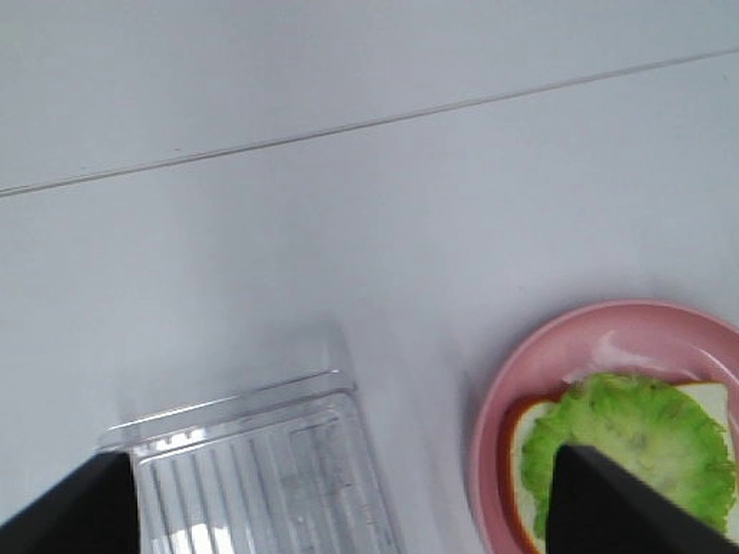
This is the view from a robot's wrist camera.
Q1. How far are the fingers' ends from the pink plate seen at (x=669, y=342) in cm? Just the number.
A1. 35.9

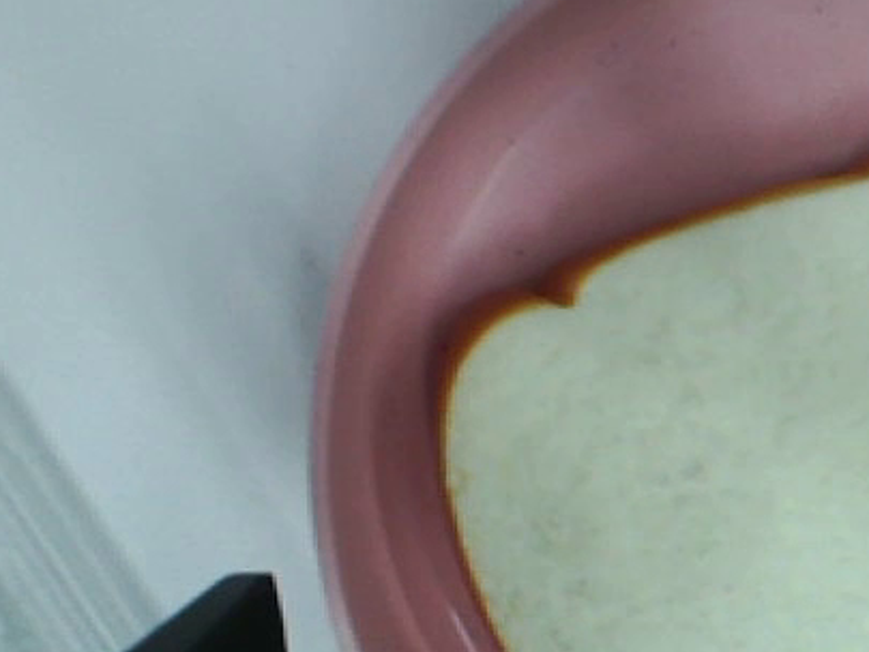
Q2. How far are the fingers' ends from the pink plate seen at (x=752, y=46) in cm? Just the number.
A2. 12.9

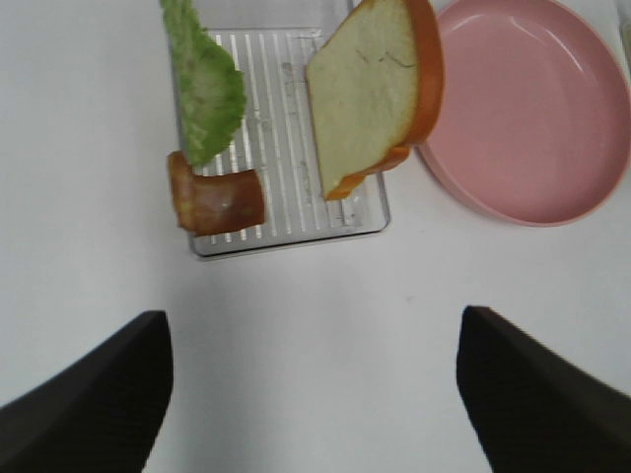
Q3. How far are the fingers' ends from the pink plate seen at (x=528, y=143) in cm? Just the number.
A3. 36.4

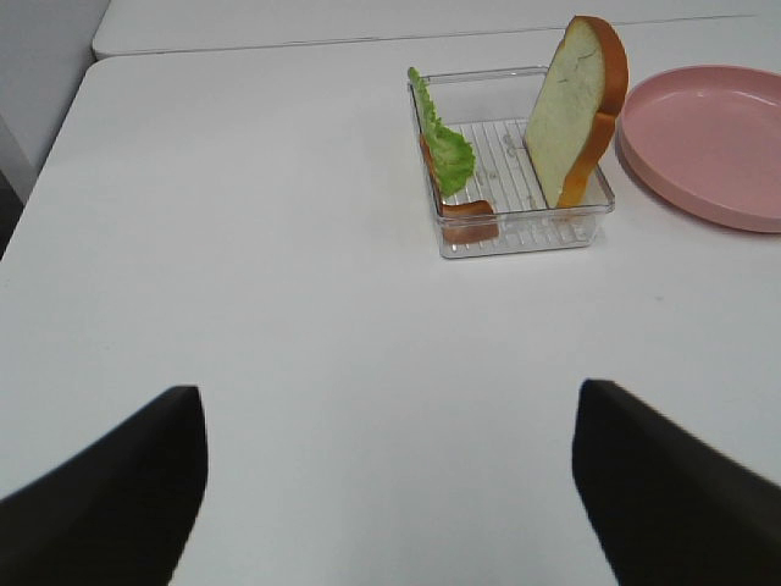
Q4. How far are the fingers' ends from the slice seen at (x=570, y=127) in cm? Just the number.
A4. 39.8

